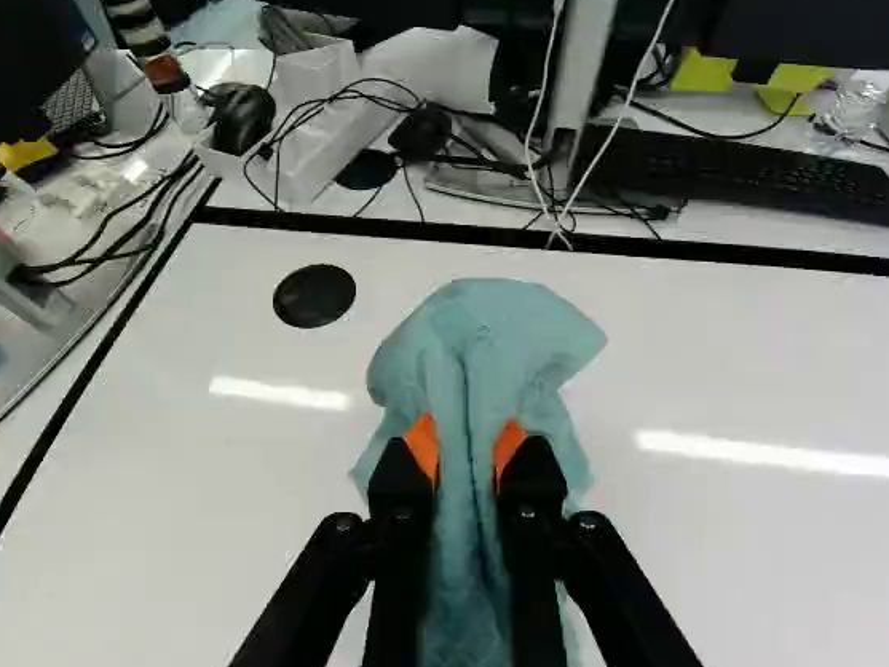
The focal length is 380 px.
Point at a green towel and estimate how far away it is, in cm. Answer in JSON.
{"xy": [485, 355], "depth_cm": 14.2}
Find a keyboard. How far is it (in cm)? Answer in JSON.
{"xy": [645, 161], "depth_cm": 49.5}
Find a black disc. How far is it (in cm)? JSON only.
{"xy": [315, 294], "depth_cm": 42.0}
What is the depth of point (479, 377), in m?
0.137
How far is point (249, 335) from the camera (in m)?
0.392
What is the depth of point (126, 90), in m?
0.638
